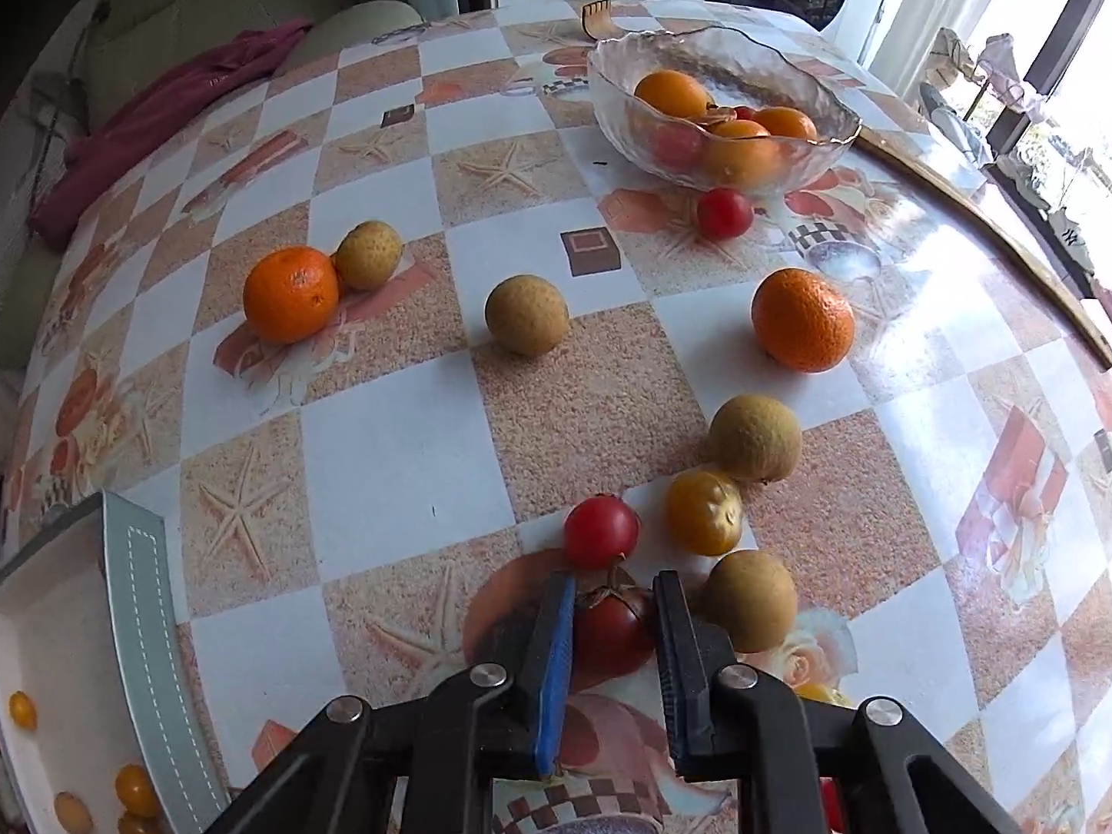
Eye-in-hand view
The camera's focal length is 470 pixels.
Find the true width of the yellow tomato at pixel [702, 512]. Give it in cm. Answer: 2.1 centimetres
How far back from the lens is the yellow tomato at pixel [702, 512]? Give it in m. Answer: 0.121 metres
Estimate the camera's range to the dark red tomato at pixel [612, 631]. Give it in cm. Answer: 11.6 centimetres
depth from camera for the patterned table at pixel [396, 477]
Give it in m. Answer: 0.136 metres
